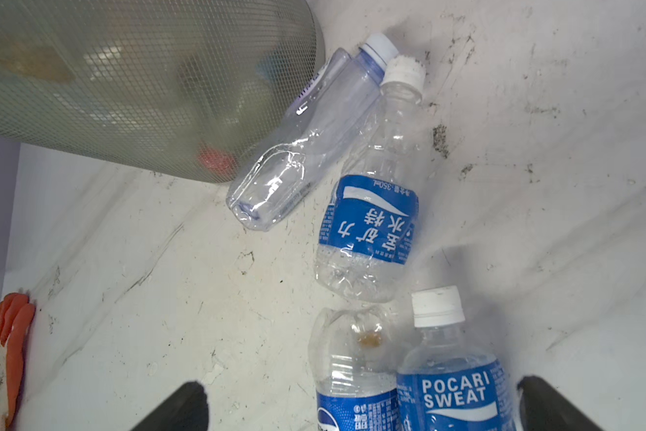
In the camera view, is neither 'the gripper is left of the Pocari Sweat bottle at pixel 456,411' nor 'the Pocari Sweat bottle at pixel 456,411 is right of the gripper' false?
Yes.

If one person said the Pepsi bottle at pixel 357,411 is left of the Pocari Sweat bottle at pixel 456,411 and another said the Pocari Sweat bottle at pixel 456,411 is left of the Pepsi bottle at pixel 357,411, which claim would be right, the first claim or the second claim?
The first claim.

